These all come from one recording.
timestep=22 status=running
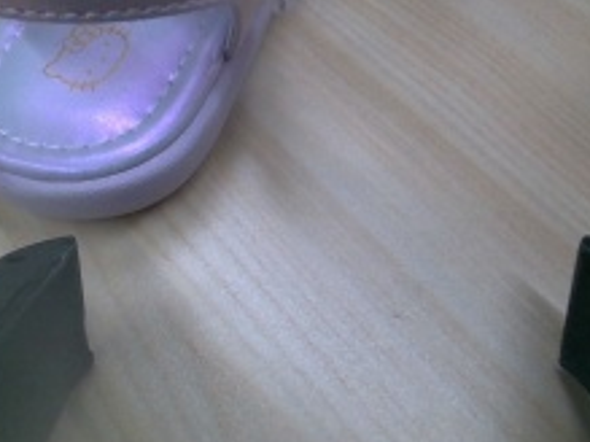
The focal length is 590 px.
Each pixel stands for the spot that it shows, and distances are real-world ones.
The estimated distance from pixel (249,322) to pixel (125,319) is 0.02 m.
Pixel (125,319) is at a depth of 0.10 m.
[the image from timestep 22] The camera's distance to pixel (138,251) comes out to 0.11 m.
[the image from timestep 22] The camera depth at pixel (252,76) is 0.13 m.
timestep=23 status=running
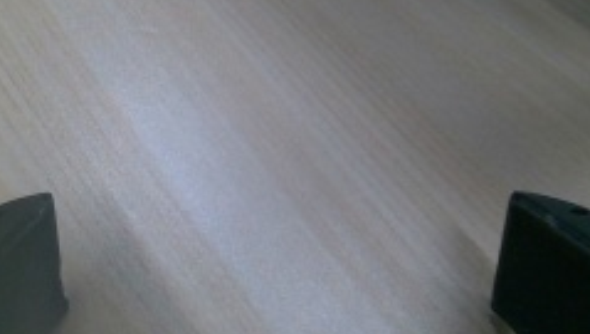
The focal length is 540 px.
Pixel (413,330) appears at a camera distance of 0.10 m.
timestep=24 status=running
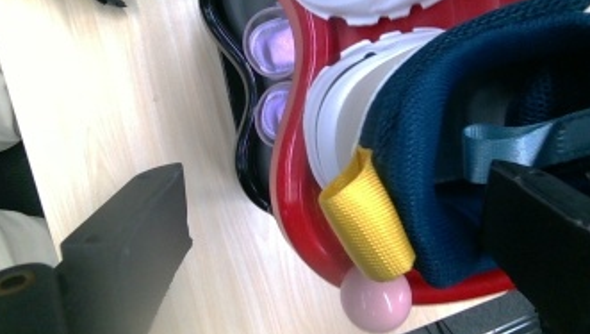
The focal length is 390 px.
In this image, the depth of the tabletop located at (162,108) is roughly 0.47 m.
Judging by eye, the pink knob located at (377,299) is 0.16 m from the camera.
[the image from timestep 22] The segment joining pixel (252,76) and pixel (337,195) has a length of 0.04 m.
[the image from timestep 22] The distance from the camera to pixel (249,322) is 0.10 m.
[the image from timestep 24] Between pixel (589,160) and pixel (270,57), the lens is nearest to pixel (589,160).
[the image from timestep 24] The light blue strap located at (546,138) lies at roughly 0.12 m from the camera.
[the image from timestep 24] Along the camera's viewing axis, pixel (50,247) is 0.53 m out.
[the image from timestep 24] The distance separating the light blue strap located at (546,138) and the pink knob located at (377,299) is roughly 0.09 m.
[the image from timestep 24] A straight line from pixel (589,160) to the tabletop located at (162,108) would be 0.43 m long.
